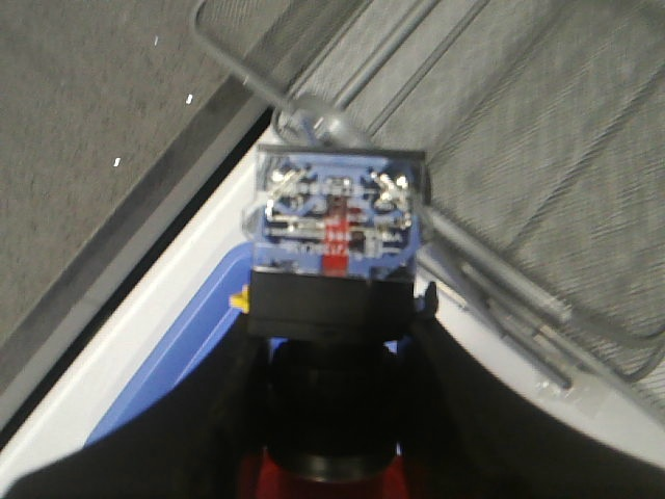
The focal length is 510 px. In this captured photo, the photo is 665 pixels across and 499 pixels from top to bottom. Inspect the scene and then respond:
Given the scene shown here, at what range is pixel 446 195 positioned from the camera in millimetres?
298

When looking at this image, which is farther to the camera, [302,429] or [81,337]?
[81,337]

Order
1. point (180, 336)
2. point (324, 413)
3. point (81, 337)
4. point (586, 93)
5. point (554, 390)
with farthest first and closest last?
1. point (81, 337)
2. point (180, 336)
3. point (554, 390)
4. point (586, 93)
5. point (324, 413)

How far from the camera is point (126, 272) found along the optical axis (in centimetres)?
51.2

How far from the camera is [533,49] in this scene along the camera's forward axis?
12.34 inches

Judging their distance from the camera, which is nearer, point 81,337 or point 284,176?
point 284,176

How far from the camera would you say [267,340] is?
104 millimetres

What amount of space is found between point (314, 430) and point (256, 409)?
1.3 centimetres

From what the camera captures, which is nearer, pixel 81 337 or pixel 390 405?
pixel 390 405

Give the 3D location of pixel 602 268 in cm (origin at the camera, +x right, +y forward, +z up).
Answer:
(13.8, 26.3, -2.2)

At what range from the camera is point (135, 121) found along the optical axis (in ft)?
1.573

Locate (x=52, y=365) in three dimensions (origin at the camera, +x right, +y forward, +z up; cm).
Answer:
(-27.7, 50.7, -13.7)

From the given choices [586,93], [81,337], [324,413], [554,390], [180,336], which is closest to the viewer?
[324,413]

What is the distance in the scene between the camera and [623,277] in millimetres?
259

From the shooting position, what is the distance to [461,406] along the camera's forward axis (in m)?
0.075

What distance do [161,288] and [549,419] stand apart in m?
0.492

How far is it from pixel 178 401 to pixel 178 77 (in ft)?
1.483

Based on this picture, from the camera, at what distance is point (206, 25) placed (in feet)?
0.820

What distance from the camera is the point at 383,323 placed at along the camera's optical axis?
0.327 ft

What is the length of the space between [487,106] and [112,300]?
408mm

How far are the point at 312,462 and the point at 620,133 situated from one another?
0.263 m

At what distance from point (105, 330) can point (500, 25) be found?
0.455 metres

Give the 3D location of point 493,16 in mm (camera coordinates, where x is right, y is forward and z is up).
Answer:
(102, 329, 135)
